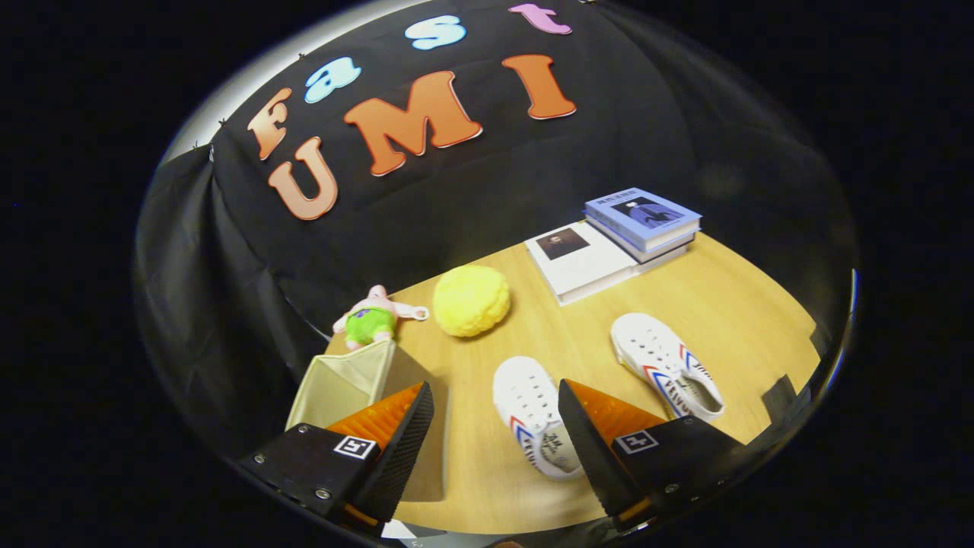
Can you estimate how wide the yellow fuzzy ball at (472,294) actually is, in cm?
Roughly 14.5 centimetres.
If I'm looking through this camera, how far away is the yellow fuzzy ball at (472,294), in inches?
Roughly 17.1 inches.
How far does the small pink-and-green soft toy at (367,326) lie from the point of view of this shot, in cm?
Roughly 52.4 centimetres.
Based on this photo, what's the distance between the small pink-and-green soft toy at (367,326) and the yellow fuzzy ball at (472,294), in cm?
Roughly 28.8 centimetres.
